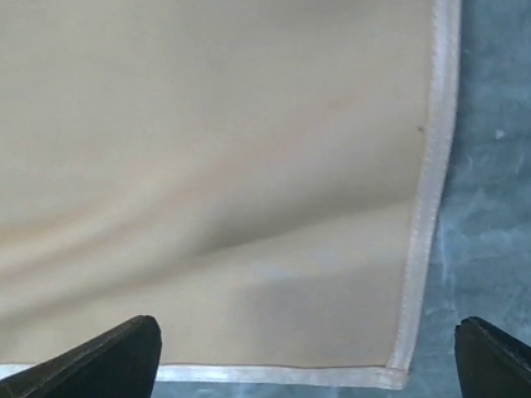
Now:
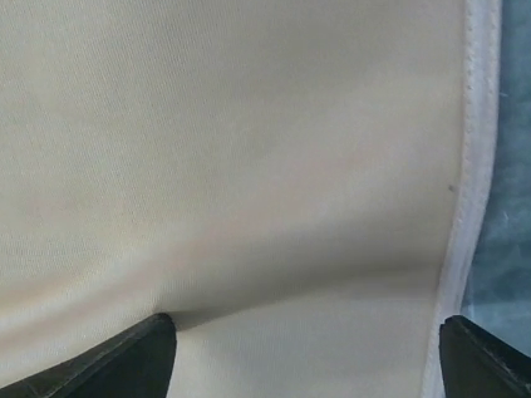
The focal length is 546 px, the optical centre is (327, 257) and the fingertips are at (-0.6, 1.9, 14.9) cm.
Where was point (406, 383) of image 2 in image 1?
[384, 318]
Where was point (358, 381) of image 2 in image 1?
[341, 314]
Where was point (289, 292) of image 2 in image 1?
[282, 227]
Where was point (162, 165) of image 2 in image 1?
[174, 108]
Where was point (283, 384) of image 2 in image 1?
[275, 316]
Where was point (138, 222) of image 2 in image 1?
[151, 161]
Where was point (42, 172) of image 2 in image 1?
[67, 113]
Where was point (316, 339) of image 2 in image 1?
[305, 273]
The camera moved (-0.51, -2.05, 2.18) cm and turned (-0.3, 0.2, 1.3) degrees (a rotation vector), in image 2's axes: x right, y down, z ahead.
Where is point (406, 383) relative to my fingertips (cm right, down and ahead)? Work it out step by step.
In image 1: (384, 318)
Lens distortion: small
Without the rotation = (384, 318) rotated by (0.3, -0.2, -1.3) degrees = (383, 314)
Parallax in y = 314 - 383 = -69 px
Pixels from centre = 314 - 257 = 57 px
Depth = (focal length * move down - pixels from centre * move ahead) / parallax = (546 * (-2.05) - 57 * 2.18) / (-69) = (-1119.3 - 124.26) / (-69) = -1243.56 / (-69) = 18.0 cm
Right of the camera = (x - centre x) * depth / focal length = (406 - 327) * 18.0 / 546 = 2.6 cm
Down from the camera = (y - centre y) * depth / focal length = (383 - 257) * 18.0 / 546 = 4.2 cm
Offset = (right, down, depth) - fingertips = (2.6, 4.2, 18.0) - (-0.6, 1.9, 14.9) = (3.2, 2.3, 3.1) cm
Between the fingers? no
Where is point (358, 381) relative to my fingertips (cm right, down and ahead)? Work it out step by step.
In image 1: (341, 314)
Lens distortion: small
Without the rotation = (341, 314) rotated by (0.3, -0.2, -1.3) degrees = (340, 311)
Parallax in y = 311 - 381 = -70 px
Pixels from centre = 311 - 257 = 54 px
Depth = (focal length * move down - pixels from centre * move ahead) / parallax = (546 * (-2.05) - 54 * 2.18) / (-70) = (-1119.3 - 117.72) / (-70) = -1237.02 / (-70) = 17.7 cm
Right of the camera = (x - centre x) * depth / focal length = (358 - 327) * 17.7 / 546 = 1.0 cm
Down from the camera = (y - centre y) * depth / focal length = (381 - 257) * 17.7 / 546 = 4.0 cm
Offset = (right, down, depth) - fingertips = (1.0, 4.0, 17.7) - (-0.6, 1.9, 14.9) = (1.6, 2.1, 2.8) cm
Between the fingers? no
